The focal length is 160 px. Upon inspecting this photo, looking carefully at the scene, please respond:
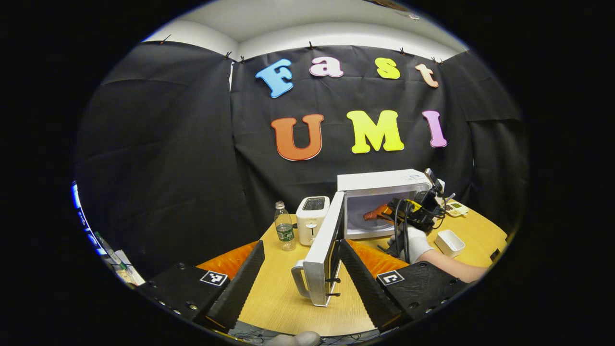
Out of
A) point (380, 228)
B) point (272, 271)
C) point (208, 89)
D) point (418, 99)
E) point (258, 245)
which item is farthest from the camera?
point (418, 99)

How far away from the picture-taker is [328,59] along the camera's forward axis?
2.445 ft

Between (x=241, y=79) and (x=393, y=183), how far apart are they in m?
1.103

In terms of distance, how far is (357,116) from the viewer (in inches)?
31.87

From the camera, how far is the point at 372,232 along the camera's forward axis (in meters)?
0.492

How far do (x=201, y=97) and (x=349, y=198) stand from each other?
0.956 m

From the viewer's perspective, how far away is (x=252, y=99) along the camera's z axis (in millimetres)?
811

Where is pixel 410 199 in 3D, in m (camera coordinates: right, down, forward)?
(0.399, 0.104, 0.487)

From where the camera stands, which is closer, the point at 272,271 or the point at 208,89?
the point at 272,271

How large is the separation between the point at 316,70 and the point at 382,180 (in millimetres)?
858

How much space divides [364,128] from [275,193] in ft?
2.264

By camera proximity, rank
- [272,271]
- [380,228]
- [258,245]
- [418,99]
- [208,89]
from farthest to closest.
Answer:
[418,99], [208,89], [380,228], [272,271], [258,245]

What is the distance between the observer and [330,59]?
2.445 feet

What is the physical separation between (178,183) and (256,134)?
0.529m

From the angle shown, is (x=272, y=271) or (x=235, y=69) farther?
(x=235, y=69)

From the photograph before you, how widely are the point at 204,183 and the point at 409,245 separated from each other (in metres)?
0.838

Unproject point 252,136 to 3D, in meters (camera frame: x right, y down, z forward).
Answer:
(-0.315, -0.258, 0.830)

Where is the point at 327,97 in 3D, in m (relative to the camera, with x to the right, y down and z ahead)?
(0.128, -0.525, 0.805)

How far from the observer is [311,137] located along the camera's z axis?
2.763ft

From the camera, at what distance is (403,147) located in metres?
0.795

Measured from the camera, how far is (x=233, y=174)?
79.9cm

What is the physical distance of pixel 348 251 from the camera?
4.64 inches
